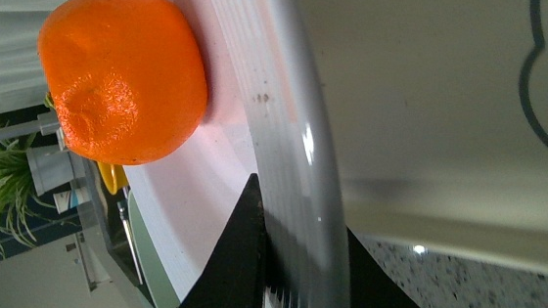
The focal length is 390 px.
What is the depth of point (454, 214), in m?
0.124
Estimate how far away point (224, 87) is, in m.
0.147
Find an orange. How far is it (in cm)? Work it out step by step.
Location: (120, 58)
Edge pixels: (52, 96), (198, 53)
Size in pixels = √((198 − 52)² + (96 − 53)²) = 152 px
Real size ≈ 5.3 cm
Depth = focal length × real size / size in pixels = 390 × 5.3 / 152 = 13.6 cm
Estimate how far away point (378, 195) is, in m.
0.151
